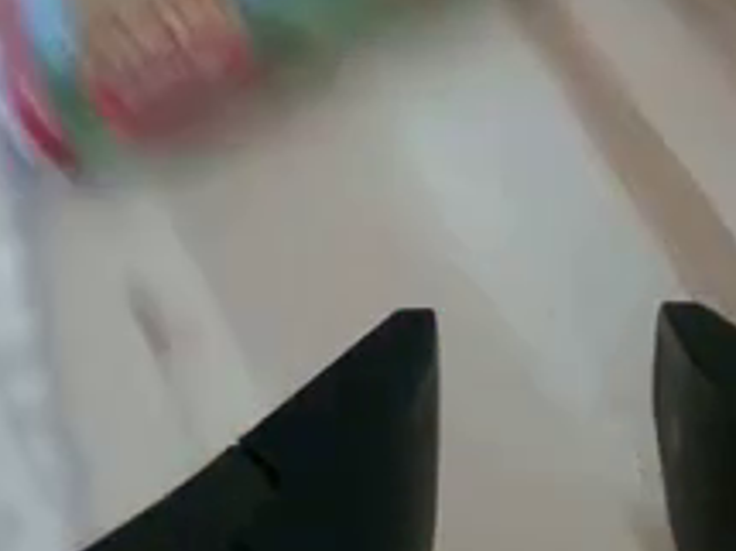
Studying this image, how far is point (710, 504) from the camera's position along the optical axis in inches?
3.49

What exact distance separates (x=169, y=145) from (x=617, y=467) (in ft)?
0.351

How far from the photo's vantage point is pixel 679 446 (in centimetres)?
9.6

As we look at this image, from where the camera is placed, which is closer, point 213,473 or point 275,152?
point 213,473

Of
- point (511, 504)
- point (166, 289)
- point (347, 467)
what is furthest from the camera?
point (166, 289)

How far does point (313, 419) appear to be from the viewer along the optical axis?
8.1cm

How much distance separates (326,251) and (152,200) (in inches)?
1.49

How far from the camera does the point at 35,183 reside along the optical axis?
0.753 feet

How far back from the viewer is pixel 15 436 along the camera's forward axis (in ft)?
0.712

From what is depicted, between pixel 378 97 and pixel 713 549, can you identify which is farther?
pixel 378 97

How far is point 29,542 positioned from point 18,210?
64mm

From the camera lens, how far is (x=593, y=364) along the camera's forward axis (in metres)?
0.198

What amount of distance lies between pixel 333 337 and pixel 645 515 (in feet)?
0.209

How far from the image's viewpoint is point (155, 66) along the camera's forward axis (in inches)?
8.36

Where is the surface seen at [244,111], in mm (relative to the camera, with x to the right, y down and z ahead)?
(-25, -33, 224)

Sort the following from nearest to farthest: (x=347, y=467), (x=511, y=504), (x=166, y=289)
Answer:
(x=347, y=467) < (x=511, y=504) < (x=166, y=289)

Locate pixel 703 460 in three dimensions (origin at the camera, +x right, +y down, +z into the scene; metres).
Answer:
(0.027, 0.015, 0.090)

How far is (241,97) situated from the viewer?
22.5 centimetres

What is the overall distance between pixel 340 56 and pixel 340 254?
4.1 cm

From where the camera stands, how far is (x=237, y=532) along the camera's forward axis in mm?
65

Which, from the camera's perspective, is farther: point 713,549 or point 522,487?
point 522,487

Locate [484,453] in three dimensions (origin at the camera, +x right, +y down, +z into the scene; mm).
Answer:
(21, 31, 199)

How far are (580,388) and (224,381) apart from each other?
66 millimetres
